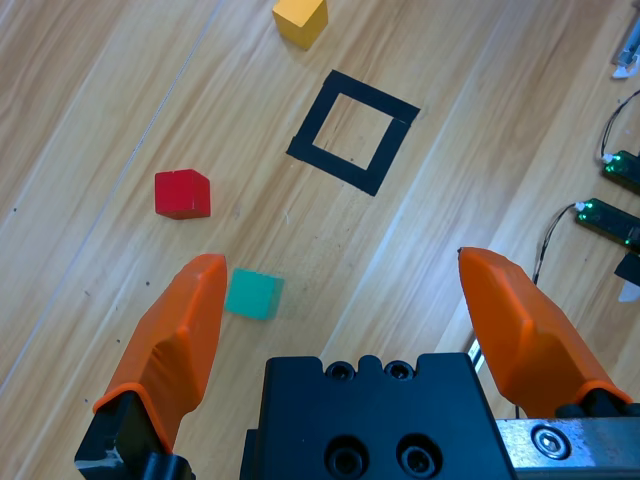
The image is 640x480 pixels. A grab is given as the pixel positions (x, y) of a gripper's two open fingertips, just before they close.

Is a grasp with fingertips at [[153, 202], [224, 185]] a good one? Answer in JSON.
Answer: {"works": true}

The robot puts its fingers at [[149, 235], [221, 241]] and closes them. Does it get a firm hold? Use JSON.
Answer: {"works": false, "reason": "misses"}

